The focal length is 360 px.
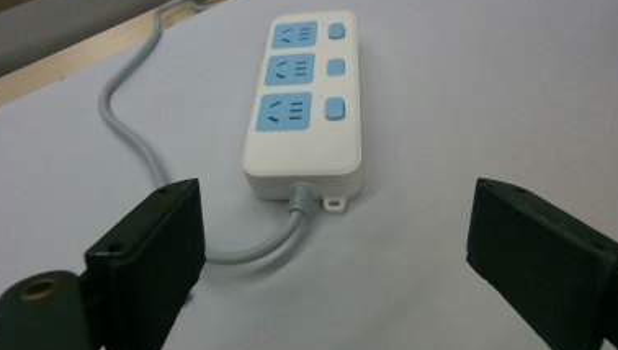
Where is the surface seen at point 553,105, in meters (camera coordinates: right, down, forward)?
(0.173, -0.049, 0.249)

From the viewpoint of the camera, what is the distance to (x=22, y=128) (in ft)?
0.988

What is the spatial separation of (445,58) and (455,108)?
0.190 ft

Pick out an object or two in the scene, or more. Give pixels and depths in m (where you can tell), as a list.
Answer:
- power strip [303, 103]: 0.232 m
- grey cord [138, 144]

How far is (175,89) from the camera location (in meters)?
0.306

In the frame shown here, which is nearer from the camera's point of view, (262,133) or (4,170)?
(262,133)

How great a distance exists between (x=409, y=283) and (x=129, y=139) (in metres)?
0.223

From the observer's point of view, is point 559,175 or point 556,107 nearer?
point 559,175

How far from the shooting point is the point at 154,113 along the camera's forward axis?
291mm

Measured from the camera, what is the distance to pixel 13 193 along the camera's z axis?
0.258 metres

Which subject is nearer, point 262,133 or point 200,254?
point 200,254

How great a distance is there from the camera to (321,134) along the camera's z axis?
0.217 m

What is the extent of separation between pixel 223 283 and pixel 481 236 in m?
0.150

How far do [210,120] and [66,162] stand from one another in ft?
0.374

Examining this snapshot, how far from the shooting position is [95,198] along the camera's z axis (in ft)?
0.808

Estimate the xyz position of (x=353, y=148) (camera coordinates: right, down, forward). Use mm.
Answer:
(26, -16, 209)

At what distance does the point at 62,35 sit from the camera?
5.491 feet

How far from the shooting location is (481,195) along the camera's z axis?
90 millimetres
